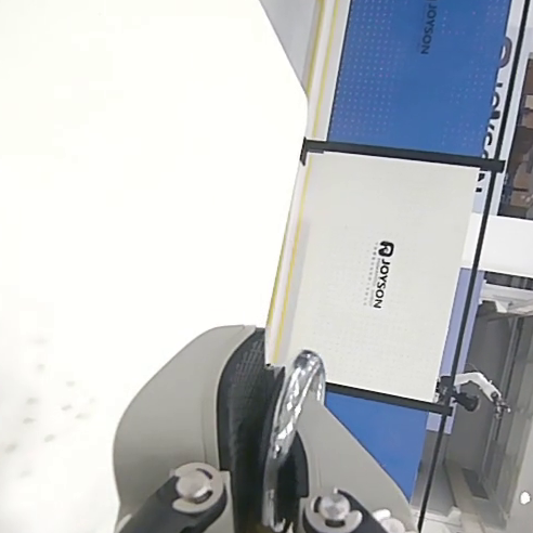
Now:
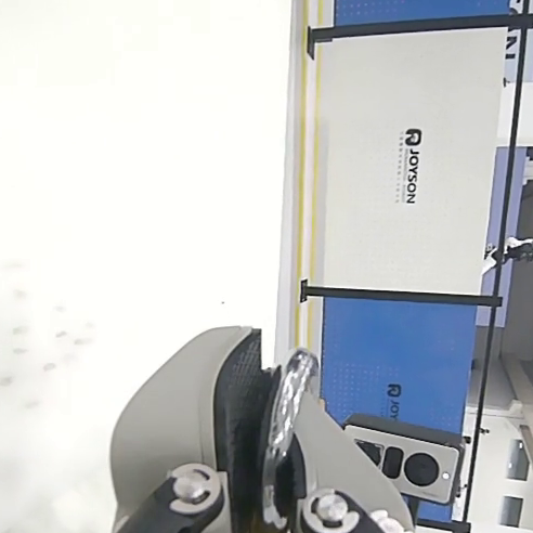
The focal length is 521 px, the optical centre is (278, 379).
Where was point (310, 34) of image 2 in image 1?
[305, 144]
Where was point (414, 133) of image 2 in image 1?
[387, 246]
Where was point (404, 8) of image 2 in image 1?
[391, 136]
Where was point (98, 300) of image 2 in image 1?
[102, 377]
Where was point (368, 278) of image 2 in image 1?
[329, 371]
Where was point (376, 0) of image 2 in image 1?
[367, 125]
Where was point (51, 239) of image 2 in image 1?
[75, 318]
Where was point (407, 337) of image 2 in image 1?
[360, 433]
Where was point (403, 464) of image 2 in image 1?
out of view
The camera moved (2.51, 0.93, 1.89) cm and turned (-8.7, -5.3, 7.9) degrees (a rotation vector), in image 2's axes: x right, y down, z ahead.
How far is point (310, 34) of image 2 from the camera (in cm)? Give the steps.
Same point in image 1: (305, 144)
Lens distortion: too large to triangulate
Depth ≈ 252.2 cm
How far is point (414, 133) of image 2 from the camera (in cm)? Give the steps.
Same point in image 1: (387, 246)
Lens distortion: small
With the camera's turn undone = (387, 246) rotated by (8.7, 5.3, -7.9) degrees = (419, 135)
Shift in x = 419 - 414 = 5 px, too small to triangulate
Depth ≈ 253.5 cm
